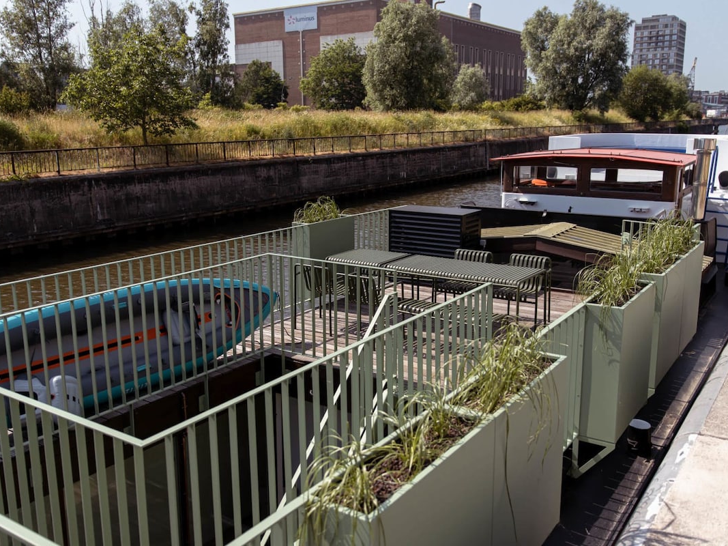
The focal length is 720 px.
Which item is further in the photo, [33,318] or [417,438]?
[33,318]

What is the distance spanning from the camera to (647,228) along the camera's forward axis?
8.96 m

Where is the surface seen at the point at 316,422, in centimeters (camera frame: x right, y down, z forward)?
(-27, 84, 400)

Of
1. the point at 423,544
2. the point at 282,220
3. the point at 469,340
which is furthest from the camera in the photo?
the point at 282,220

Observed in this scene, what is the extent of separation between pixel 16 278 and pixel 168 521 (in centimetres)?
1311

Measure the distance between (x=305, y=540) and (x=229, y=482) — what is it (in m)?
5.92

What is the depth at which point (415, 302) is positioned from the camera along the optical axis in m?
8.12

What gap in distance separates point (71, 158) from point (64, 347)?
60.6 ft

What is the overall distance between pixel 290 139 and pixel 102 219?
36.5 ft

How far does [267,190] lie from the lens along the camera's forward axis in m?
30.1

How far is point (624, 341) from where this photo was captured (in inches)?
234

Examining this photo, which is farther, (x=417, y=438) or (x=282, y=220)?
(x=282, y=220)

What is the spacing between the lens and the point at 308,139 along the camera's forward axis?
3360 centimetres

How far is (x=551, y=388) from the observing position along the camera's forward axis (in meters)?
4.60

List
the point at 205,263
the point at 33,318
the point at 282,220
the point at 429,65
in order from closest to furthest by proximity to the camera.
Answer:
the point at 33,318
the point at 205,263
the point at 282,220
the point at 429,65

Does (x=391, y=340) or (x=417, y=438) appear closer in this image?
(x=417, y=438)

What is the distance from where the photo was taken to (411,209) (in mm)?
11068

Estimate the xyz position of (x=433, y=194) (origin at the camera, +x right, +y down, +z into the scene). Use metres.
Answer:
(3.72, -4.18, 38.45)

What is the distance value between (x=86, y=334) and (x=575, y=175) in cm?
912

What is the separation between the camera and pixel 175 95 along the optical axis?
2795 cm

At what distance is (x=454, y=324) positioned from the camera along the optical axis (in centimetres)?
517

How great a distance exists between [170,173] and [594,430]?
22.3m

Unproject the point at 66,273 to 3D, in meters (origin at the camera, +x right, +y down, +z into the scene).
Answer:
(-3.16, 0.00, 7.53)
